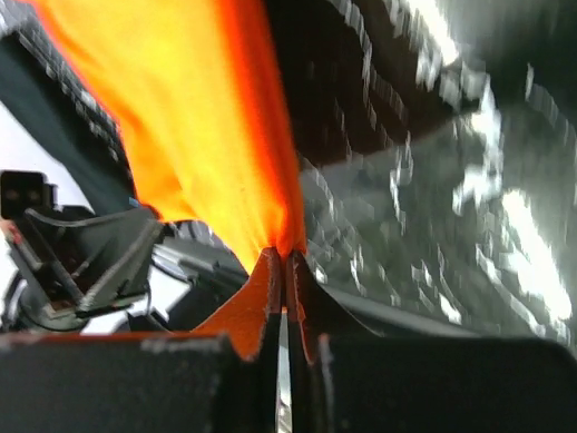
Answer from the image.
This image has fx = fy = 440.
Query: Which lies at the greater depth: the surface at [338, 426] or the surface at [428, 33]? Tell me briefly.
Result: The surface at [428, 33], it's more distant.
Query: please estimate depth for the surface at [556, 18]
Answer in centimetres. Tell me briefly.
Result: Roughly 8.8 cm from the viewpoint.
Query: Less than 27 cm between the lens and the surface at [19, 286]?
Result: No.
Query: The surface at [310, 195] to the surface at [338, 426], how far in centimetres? Tell me briefly.
Result: Around 18.8 cm, point to point.
Query: Can you tell how far the surface at [533, 282] is from the camera in centimetres? Tell me briefly.
Result: It's 14.8 cm away.
Query: What's the spatial distance between the surface at [533, 282] and the surface at [556, 18] in centimetres? Tell me briefly.
Result: Close to 9.2 cm.
Query: For the log: distance between the surface at [19, 286] and the surface at [428, 33] in centimetres? Tell me briefly.
Result: approx 35.3 cm
